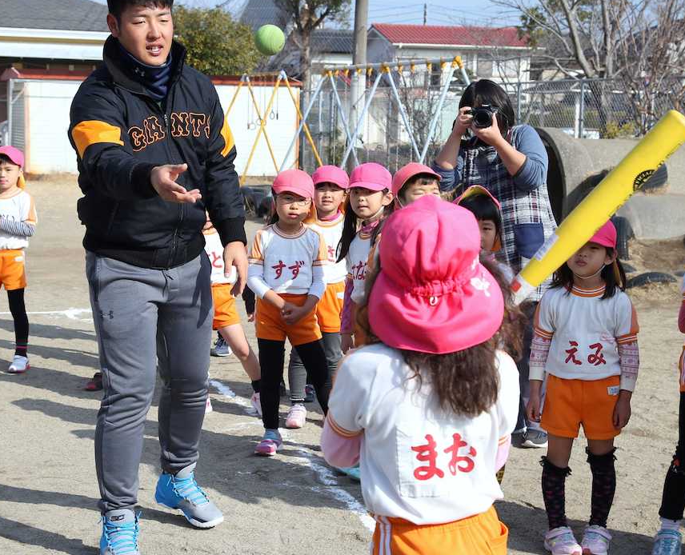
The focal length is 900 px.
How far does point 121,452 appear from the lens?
3.60m

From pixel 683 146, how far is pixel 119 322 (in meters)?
11.6

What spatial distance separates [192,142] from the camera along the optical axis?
3.72 meters

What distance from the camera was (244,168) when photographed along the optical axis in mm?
23706

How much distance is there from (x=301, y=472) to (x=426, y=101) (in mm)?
12679

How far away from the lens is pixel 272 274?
17.8ft

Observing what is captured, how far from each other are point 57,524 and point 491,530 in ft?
7.76

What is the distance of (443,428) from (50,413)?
418 centimetres

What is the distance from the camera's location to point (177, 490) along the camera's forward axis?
4022 millimetres

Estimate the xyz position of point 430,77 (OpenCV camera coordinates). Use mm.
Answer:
(1556, -3548, 16058)

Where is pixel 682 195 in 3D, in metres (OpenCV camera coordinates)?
(4.86, -1.17, 12.99)

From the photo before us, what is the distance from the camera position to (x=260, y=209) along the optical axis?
16260 mm

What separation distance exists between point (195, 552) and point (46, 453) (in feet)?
5.45

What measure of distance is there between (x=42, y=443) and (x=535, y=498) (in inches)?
111

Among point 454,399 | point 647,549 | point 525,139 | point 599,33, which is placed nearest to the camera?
point 454,399

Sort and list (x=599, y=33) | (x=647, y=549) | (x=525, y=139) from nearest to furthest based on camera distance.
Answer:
(x=647, y=549) < (x=525, y=139) < (x=599, y=33)

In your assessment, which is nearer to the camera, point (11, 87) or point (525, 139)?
point (525, 139)

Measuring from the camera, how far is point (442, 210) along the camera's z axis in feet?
7.38

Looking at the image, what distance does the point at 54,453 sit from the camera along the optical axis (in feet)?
16.7

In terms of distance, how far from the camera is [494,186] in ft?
16.1

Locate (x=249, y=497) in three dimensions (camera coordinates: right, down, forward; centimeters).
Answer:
(-46, 109, 447)

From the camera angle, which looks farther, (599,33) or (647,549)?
(599,33)
